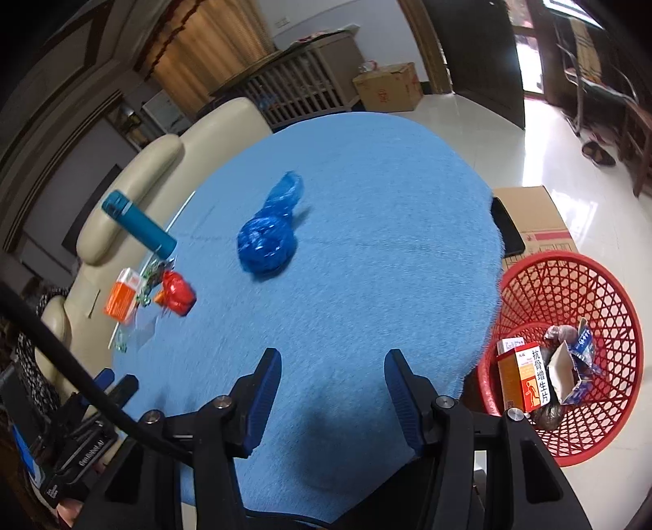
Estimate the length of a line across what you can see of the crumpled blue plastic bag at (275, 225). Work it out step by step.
Actual span: about 6.2 cm
Edge pixels: (257, 211), (296, 242)
Span in the image = sqrt((296 - 257)^2 + (242 - 211)^2) = 50 px
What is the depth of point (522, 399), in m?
0.202
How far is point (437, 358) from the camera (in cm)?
18.2
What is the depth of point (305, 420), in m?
0.199
